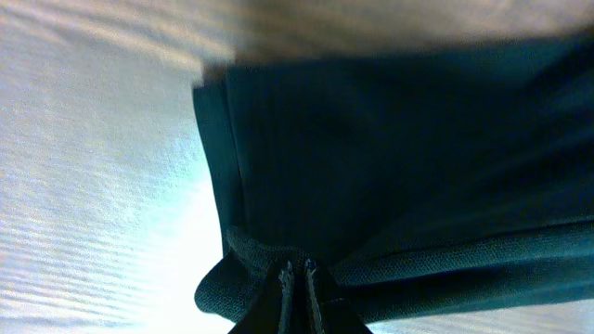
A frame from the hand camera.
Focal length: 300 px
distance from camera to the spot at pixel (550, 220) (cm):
18.7
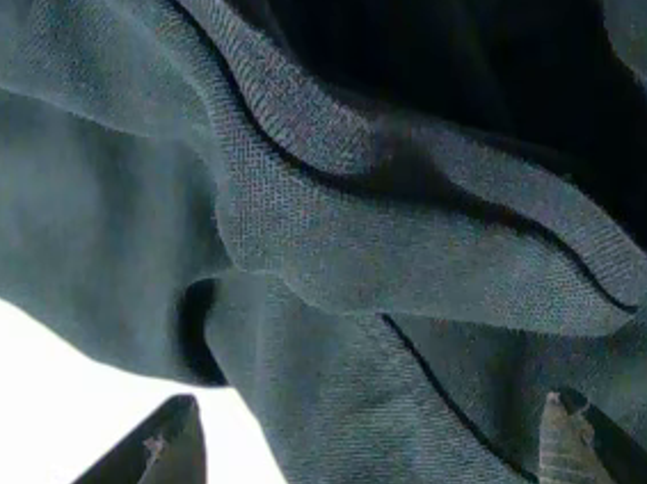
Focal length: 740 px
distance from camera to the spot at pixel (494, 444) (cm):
18.7
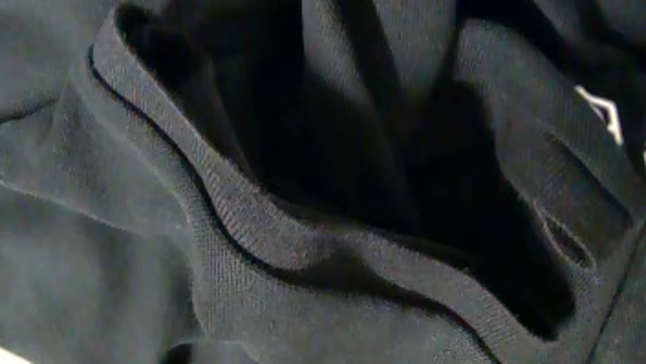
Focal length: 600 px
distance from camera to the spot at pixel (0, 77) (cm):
21.4
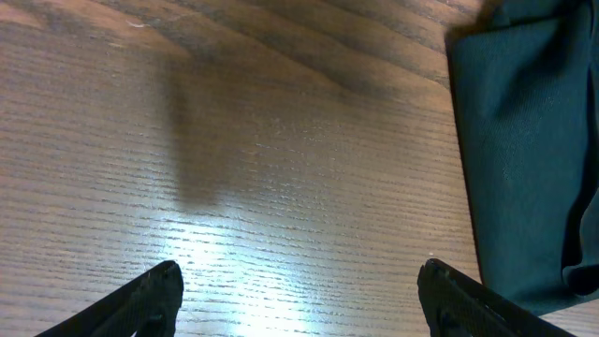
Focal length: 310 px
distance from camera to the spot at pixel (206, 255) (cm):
15.7
